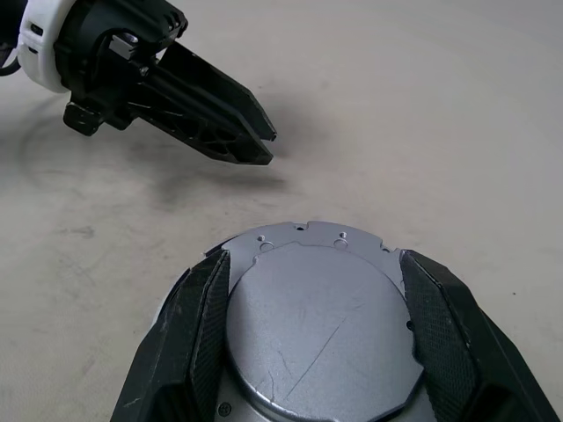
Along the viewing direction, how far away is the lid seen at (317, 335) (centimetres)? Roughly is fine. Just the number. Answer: 9
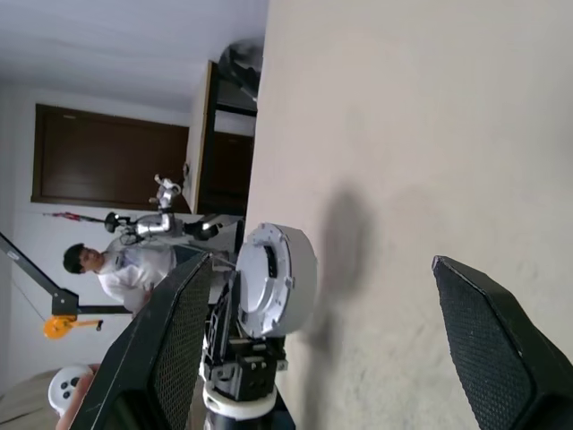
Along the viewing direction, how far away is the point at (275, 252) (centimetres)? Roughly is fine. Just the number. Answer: 25
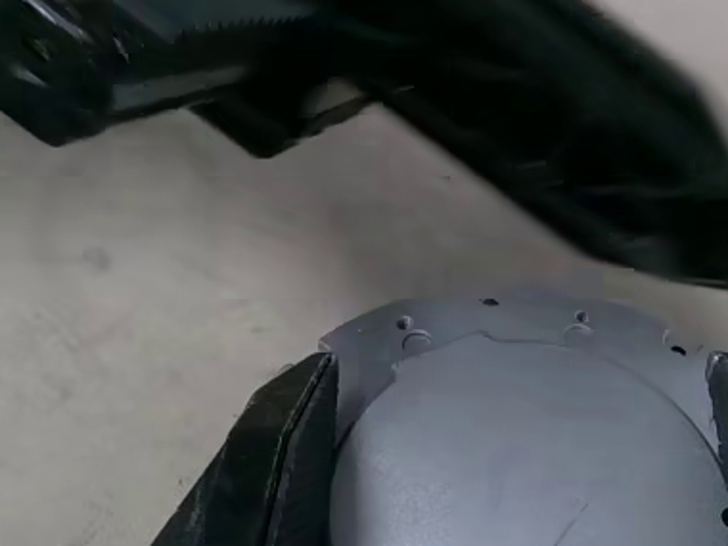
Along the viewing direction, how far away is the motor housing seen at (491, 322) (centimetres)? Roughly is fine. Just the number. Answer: 11
